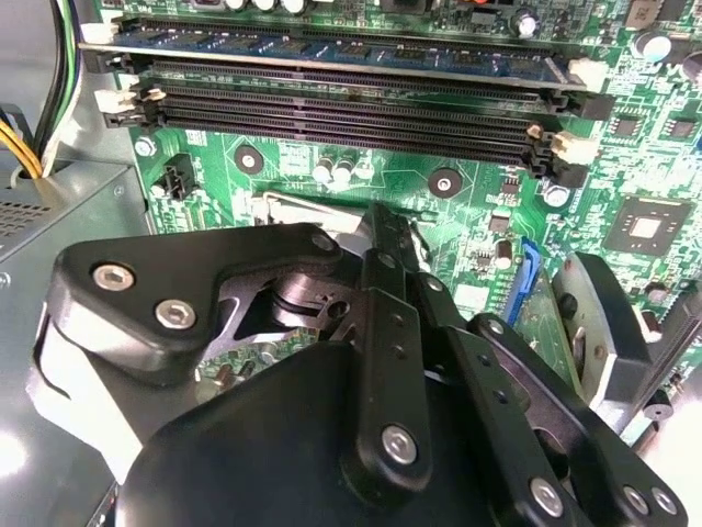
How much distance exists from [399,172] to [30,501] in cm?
18.4

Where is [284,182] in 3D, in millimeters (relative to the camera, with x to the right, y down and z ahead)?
(-26, -31, 173)

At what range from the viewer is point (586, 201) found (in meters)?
0.152

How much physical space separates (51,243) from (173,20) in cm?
8.9

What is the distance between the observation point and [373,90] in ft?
0.472

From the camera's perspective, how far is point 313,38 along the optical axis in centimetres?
12.9

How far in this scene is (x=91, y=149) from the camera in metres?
0.193

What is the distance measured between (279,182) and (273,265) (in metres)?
0.082

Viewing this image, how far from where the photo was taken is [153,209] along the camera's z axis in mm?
195

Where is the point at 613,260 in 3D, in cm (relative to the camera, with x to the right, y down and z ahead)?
(10.0, 0.0, 16.4)

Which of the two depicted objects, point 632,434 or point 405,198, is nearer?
point 405,198

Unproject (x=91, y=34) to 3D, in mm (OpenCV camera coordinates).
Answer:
(-78, -68, 129)

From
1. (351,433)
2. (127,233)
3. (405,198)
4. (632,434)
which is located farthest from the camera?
(632,434)

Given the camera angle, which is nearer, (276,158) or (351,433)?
(351,433)

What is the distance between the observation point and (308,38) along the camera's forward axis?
0.130 metres

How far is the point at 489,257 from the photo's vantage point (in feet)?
0.571

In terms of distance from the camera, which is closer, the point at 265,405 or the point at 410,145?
the point at 265,405

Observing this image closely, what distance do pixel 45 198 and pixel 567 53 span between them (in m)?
0.190

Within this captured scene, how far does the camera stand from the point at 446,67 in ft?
0.357

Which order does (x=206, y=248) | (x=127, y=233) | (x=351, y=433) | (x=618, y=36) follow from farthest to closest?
(x=127, y=233), (x=618, y=36), (x=206, y=248), (x=351, y=433)

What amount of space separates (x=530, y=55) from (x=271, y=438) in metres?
0.119

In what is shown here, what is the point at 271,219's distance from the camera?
7.02 inches

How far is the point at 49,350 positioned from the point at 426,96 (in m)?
0.123
